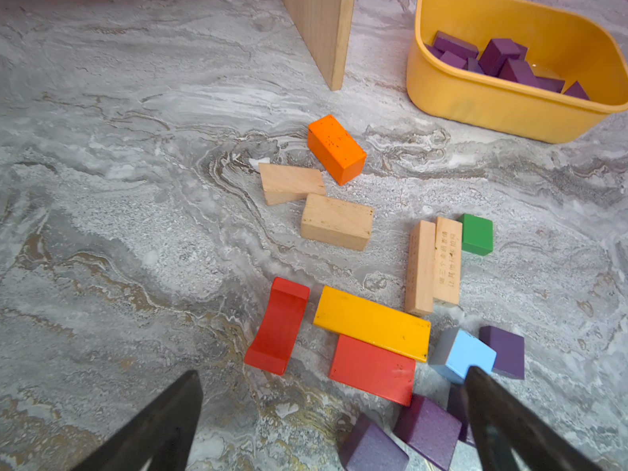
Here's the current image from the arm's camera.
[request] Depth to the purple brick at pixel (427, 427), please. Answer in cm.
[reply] Roughly 17.2 cm from the viewpoint.
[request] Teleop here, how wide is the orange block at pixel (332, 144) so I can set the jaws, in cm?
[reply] I'd put it at 3.8 cm.
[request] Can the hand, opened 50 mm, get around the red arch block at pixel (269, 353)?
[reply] Yes
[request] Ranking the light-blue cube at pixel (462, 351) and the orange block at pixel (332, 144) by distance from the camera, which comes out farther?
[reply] The orange block is further away.
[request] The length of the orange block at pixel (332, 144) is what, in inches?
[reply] close to 2.6 in
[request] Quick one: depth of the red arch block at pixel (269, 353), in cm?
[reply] The camera is 18.4 cm from the red arch block at pixel (269, 353).
